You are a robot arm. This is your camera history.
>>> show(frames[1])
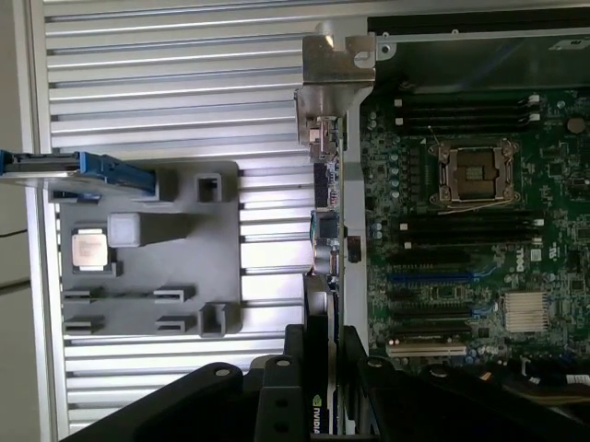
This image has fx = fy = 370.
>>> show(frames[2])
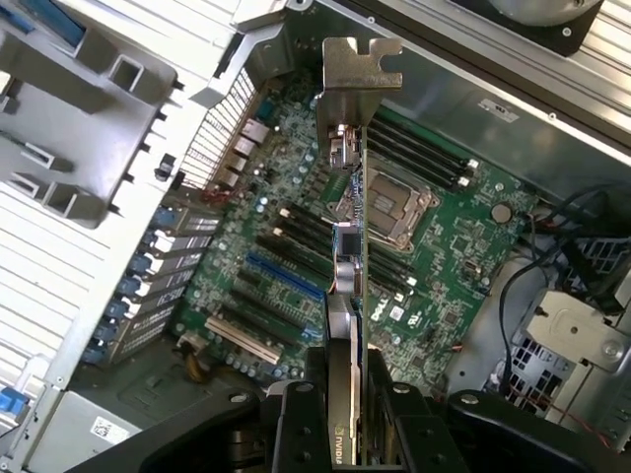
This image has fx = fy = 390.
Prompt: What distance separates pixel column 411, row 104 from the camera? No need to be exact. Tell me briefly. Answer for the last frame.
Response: Maybe 377 mm.

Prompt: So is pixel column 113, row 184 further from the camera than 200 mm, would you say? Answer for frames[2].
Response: Yes.

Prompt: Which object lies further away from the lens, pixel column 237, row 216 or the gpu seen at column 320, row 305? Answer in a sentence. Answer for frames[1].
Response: Pixel column 237, row 216 is further.

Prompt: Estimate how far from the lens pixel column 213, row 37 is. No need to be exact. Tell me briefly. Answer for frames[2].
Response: Maybe 432 mm.

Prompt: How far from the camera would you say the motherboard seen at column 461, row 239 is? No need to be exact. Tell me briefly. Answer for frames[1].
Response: 407 mm.

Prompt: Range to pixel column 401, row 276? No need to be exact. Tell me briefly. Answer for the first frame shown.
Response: About 406 mm.

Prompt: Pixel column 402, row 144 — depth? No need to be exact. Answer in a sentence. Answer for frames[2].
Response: It's roughly 406 mm from the lens.

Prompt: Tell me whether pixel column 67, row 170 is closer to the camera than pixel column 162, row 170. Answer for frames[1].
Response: Yes.

